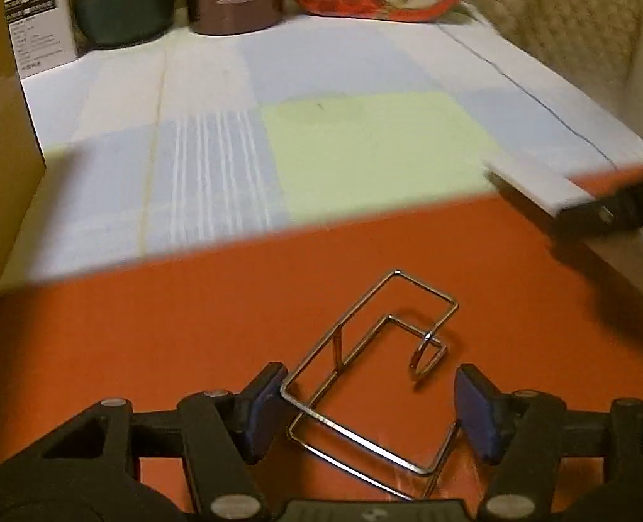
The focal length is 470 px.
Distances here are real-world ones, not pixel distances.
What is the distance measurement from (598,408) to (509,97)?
27.4cm

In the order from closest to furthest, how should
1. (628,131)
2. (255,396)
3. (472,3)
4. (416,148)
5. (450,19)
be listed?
(255,396) < (416,148) < (628,131) < (450,19) < (472,3)

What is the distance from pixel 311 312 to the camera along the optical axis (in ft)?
0.643

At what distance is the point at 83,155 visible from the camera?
287 millimetres

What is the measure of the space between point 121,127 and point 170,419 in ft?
0.901

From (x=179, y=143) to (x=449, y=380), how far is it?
223 millimetres

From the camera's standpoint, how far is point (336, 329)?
0.188m

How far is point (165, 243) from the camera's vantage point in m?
0.226

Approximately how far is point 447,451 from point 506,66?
0.376 metres

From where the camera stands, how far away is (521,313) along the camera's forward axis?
0.192 metres

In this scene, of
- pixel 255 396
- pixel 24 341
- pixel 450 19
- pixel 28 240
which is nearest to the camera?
pixel 255 396

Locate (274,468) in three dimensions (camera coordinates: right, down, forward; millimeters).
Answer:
(-17, 70, 148)

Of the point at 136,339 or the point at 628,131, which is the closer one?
the point at 136,339

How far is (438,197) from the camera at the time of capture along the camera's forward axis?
25.1cm

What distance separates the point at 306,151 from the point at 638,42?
812 mm

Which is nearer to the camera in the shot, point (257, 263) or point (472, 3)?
point (257, 263)

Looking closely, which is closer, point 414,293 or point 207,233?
point 414,293

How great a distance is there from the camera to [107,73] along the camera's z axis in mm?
389

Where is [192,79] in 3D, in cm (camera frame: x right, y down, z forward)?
(-11.1, -15.1, 36.4)

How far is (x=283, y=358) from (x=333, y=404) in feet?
0.091

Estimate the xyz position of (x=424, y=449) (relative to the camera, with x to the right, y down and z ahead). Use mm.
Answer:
(35, 66, 151)

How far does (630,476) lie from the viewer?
0.056 m

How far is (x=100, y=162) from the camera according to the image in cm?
28.0
